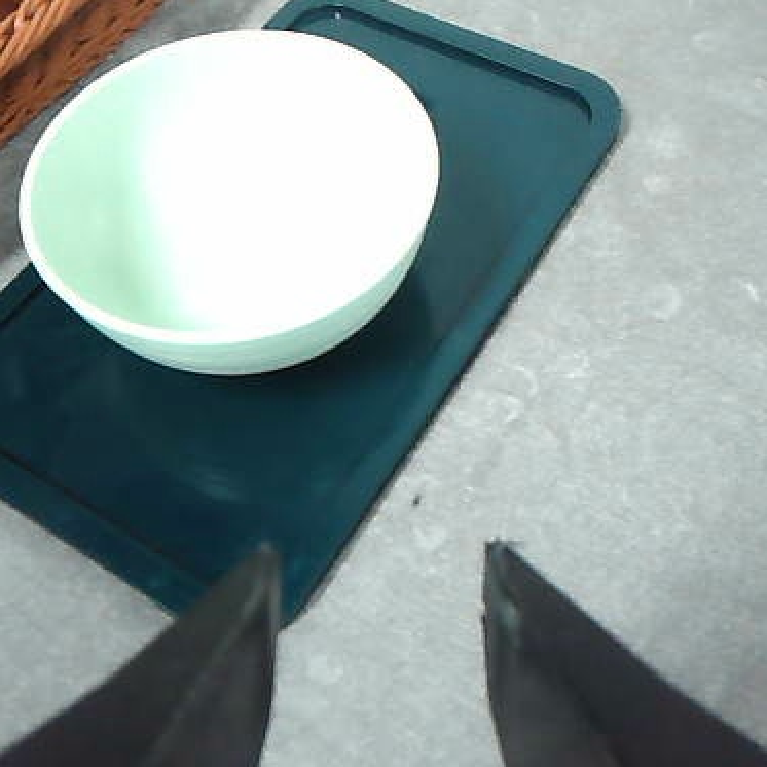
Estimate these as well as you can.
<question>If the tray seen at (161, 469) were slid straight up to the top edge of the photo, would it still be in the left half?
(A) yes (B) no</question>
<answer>(A) yes</answer>
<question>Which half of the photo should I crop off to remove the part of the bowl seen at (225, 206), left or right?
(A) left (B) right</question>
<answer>(A) left</answer>
